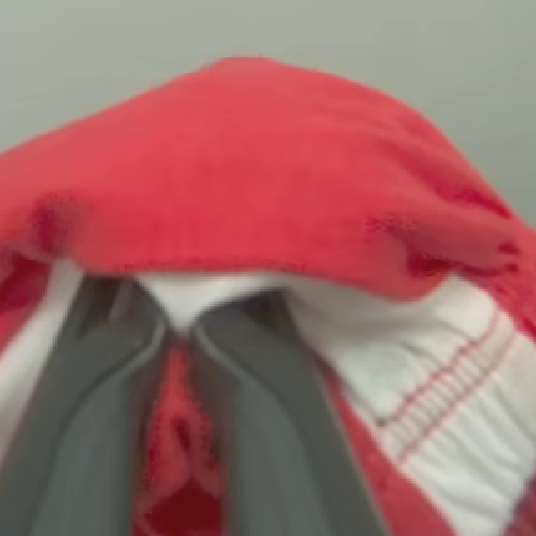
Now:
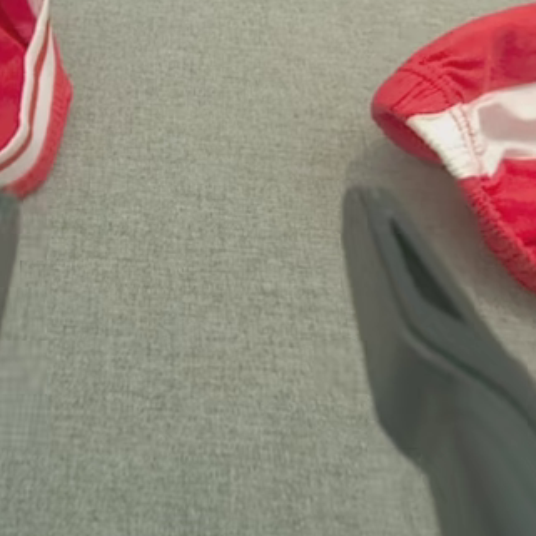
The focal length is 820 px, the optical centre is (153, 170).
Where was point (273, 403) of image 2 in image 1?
out of view
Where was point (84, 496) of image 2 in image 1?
out of view
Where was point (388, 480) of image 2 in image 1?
out of view
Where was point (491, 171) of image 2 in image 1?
out of view
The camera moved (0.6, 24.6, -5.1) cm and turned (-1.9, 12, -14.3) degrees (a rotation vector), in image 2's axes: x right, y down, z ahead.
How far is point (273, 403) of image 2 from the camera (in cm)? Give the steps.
Same point in image 1: out of view, so can't triangulate
Depth: about 20.7 cm
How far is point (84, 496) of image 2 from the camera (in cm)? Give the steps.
Same point in image 1: out of view, so can't triangulate
Depth: about 18.8 cm
